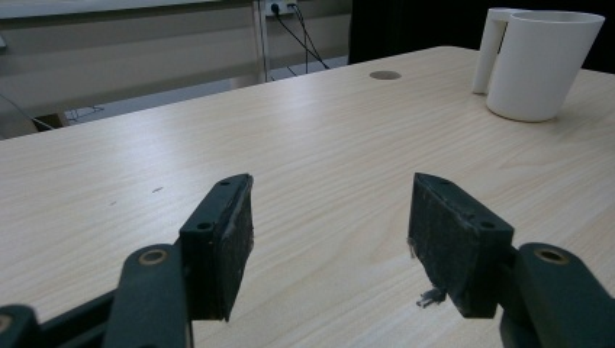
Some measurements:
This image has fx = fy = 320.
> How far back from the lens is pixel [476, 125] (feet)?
1.1 feet
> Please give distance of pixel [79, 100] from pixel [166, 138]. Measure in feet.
4.2 feet
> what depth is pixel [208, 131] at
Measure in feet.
1.1 feet
